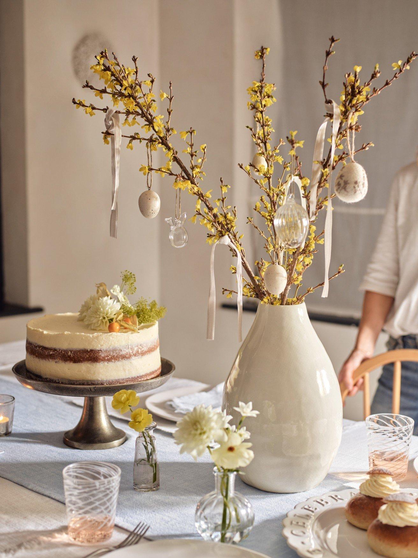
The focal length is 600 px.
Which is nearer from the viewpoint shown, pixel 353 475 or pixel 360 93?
pixel 360 93

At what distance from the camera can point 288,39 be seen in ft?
9.87

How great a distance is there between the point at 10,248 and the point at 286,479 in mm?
2350

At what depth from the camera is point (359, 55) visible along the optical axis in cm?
275

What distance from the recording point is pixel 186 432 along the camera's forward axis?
0.73 metres

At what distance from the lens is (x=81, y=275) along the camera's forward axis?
315cm

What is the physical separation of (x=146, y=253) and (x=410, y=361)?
2.06m

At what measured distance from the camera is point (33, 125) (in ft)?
9.30

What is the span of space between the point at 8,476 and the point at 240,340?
478mm

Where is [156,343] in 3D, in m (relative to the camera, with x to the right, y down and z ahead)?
(-0.11, 0.14, 1.26)

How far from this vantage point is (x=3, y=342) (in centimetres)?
292

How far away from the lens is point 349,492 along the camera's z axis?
3.06ft

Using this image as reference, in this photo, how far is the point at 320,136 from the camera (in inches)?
36.4

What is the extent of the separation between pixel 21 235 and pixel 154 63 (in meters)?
1.32

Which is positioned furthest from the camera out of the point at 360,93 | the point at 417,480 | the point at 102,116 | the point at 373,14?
the point at 102,116

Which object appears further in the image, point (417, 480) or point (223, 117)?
point (223, 117)

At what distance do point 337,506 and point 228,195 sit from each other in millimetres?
2506

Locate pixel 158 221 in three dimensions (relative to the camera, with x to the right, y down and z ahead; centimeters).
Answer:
(-30, -34, 354)

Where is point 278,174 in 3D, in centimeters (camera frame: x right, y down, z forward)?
(36, -54, 309)

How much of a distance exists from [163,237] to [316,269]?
1.03m

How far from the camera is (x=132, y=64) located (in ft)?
10.9

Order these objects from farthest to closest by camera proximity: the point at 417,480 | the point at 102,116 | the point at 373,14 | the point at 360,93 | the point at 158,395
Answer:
the point at 102,116
the point at 373,14
the point at 158,395
the point at 417,480
the point at 360,93
